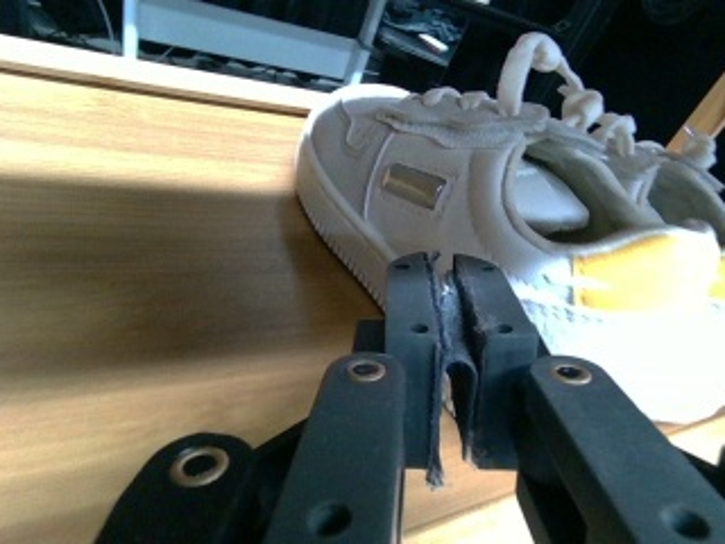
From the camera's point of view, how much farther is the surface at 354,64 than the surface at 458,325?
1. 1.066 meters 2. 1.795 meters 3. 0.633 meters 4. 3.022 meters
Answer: 2
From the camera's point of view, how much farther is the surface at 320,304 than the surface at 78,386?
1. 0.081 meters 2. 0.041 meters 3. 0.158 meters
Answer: 2
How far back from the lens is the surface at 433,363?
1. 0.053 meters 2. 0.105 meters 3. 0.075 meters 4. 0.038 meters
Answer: 3
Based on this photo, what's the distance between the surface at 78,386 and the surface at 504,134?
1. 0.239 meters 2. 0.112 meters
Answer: 2
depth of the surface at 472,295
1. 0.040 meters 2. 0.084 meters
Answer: 2
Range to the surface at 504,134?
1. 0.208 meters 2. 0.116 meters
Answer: 2
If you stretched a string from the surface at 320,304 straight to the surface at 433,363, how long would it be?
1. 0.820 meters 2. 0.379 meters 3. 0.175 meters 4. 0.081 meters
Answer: 4
